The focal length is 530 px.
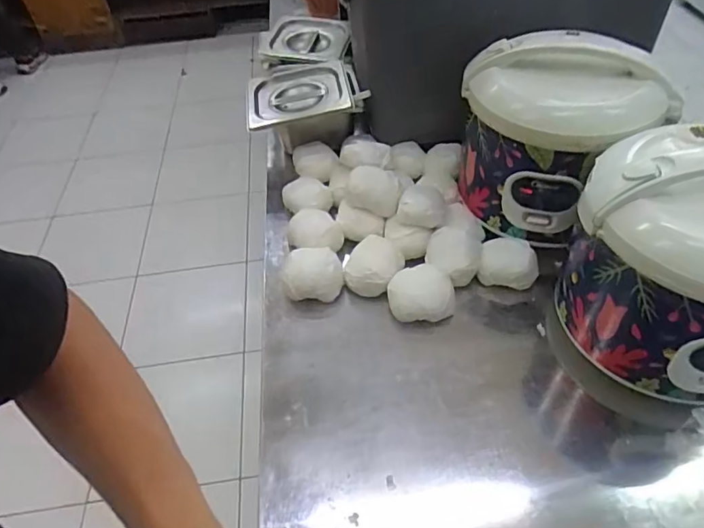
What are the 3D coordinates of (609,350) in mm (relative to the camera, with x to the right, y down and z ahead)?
(283, 95, 573)

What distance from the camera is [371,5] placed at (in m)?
0.817

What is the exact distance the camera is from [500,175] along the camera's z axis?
671mm

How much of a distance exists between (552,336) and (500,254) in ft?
0.403

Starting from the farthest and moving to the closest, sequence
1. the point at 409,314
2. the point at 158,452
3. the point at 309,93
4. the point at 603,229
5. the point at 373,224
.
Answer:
the point at 309,93
the point at 373,224
the point at 409,314
the point at 603,229
the point at 158,452

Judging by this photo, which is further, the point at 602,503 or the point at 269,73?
the point at 269,73

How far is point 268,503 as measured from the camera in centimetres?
55.7

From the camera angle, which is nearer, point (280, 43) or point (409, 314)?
point (409, 314)

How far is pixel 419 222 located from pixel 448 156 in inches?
6.98

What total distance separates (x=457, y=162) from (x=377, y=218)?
0.532 feet

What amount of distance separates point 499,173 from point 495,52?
15.1 cm

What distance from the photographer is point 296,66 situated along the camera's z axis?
91.6 centimetres

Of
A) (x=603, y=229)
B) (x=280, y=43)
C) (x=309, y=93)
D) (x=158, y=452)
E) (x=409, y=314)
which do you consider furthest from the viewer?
(x=280, y=43)

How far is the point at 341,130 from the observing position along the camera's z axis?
34.46 inches

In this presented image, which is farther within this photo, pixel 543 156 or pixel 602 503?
pixel 543 156

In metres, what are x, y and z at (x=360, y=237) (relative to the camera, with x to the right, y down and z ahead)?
(0.012, -0.039, 0.763)

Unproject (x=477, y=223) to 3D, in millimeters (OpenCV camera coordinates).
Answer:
(181, -58, 759)

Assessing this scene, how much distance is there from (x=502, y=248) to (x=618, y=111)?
0.713 ft

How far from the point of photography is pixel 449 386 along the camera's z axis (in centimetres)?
62.4

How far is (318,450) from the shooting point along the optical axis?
1.907 feet

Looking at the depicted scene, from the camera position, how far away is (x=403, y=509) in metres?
0.555

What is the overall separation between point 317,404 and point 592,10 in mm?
697

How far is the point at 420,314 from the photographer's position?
2.232 feet
